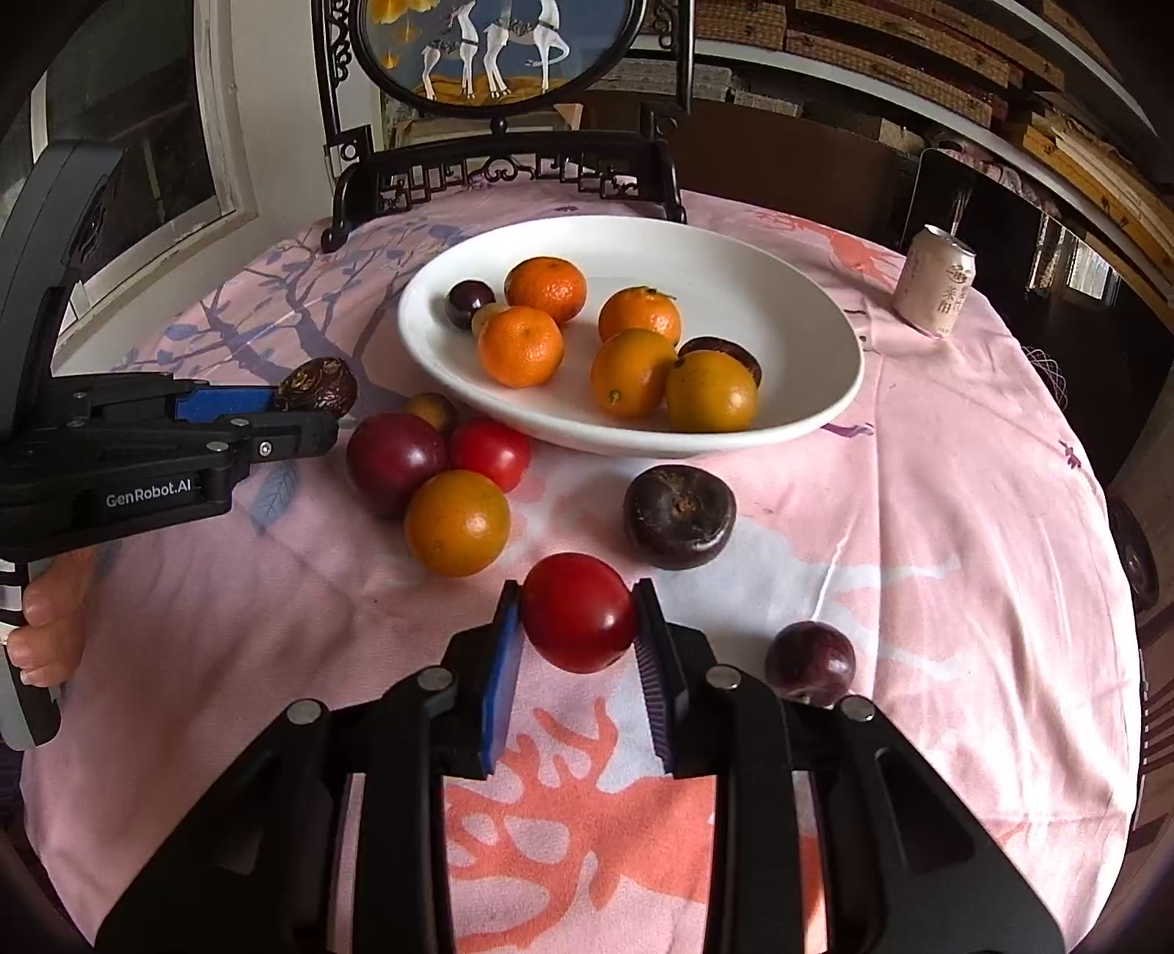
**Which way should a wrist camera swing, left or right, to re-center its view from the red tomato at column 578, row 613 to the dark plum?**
right

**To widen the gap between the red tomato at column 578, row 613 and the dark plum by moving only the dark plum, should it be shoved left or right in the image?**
right

